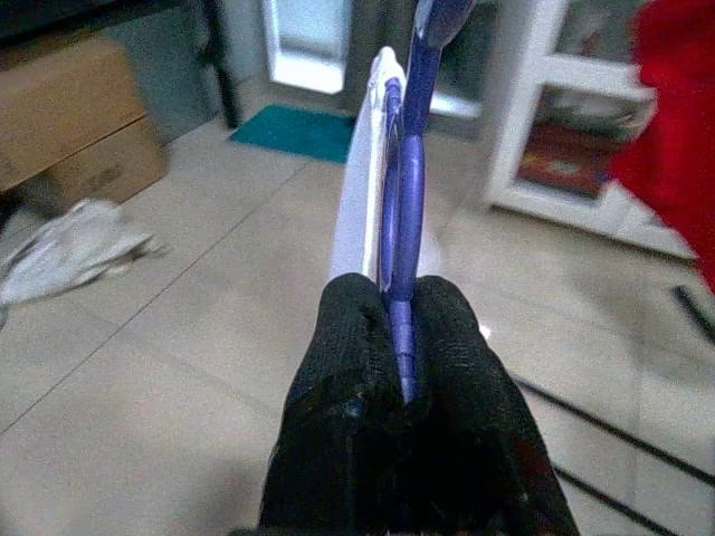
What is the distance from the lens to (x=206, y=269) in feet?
3.601

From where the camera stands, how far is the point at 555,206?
116.4 cm

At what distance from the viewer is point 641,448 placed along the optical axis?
81.9 cm

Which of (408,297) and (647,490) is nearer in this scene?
(408,297)

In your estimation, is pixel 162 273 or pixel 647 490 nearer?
pixel 647 490

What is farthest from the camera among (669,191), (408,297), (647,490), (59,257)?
(59,257)

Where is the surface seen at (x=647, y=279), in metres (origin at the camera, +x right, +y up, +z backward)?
(0.716, -0.040, -1.101)

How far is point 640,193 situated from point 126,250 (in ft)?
3.369

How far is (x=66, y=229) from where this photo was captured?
1.114m

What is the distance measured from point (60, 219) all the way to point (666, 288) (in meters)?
1.530

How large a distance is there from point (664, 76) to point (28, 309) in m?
1.252

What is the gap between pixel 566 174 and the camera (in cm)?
116.3

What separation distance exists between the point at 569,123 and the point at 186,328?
100.6 cm

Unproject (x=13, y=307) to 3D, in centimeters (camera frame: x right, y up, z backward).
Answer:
(-78.4, -10.0, -102.1)

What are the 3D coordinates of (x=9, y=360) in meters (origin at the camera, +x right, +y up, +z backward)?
(-0.725, -0.201, -0.933)

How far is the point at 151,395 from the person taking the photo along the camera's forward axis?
2.876 ft

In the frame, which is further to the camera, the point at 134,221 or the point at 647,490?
the point at 134,221

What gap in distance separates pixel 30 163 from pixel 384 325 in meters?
1.272

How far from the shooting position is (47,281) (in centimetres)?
103.0

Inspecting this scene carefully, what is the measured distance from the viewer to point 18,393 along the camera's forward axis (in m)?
0.886

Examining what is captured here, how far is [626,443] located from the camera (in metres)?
0.825

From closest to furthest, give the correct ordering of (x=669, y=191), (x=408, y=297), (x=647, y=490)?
(x=408, y=297)
(x=669, y=191)
(x=647, y=490)

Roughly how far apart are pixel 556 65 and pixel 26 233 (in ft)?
4.548
